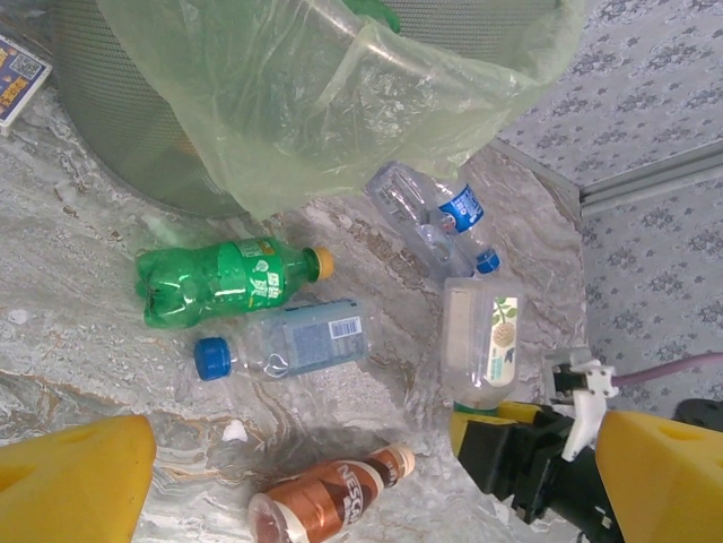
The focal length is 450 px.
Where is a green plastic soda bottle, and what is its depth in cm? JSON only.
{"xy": [220, 284], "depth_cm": 33.1}
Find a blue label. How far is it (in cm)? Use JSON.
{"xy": [464, 208], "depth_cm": 51.5}
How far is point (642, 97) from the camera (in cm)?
60.2
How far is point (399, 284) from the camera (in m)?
0.51
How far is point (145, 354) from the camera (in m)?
0.34
